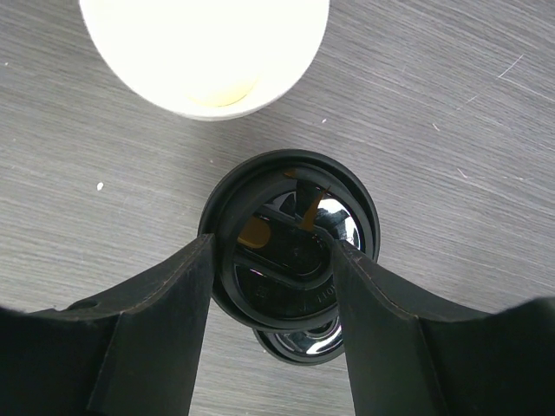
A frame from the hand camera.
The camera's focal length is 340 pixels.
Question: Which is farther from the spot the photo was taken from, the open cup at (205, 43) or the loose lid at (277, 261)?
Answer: The loose lid.

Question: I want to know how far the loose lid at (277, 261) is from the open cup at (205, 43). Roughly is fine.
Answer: 9 cm.

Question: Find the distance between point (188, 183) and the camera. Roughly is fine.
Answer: 26 cm.

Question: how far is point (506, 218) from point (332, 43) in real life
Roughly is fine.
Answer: 22 cm.

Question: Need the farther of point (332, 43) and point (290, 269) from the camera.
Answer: Point (332, 43).

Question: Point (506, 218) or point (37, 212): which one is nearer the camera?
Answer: Point (37, 212).

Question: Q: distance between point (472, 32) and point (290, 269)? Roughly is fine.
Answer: 25 cm.

